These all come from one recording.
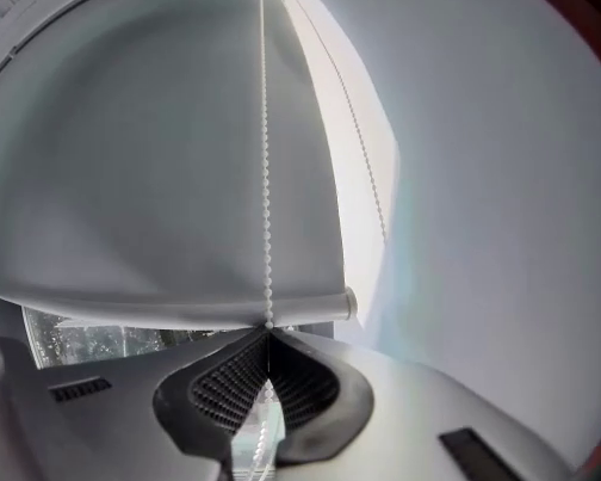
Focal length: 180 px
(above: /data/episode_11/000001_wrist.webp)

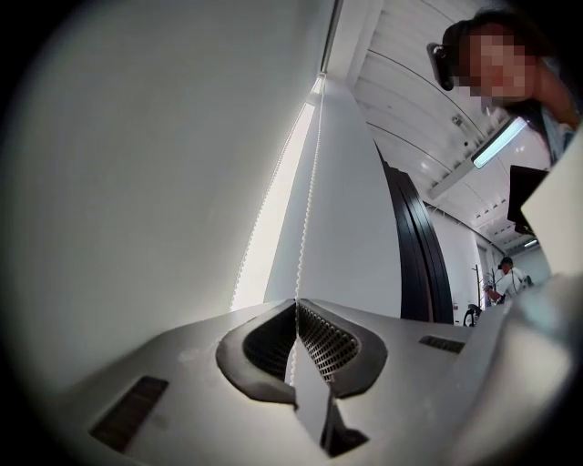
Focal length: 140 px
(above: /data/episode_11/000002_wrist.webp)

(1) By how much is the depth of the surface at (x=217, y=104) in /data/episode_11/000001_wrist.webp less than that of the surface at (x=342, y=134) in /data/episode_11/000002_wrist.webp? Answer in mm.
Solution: 167 mm
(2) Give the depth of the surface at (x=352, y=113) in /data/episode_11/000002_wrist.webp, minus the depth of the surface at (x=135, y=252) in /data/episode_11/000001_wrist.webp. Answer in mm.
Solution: 264 mm
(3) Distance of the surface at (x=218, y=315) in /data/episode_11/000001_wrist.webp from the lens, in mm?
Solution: 105 mm
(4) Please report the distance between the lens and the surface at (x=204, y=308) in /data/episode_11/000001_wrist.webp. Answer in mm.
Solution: 103 mm
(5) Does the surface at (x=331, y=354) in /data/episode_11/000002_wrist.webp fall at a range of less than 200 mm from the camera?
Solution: yes
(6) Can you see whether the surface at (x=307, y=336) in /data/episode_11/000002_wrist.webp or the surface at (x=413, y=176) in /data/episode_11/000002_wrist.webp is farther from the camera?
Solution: the surface at (x=413, y=176) in /data/episode_11/000002_wrist.webp
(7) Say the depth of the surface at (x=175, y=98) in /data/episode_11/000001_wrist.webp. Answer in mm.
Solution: 102 mm
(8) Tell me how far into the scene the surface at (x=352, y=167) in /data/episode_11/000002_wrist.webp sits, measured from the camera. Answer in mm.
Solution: 230 mm
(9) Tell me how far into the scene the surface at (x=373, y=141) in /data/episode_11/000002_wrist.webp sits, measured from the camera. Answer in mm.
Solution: 290 mm
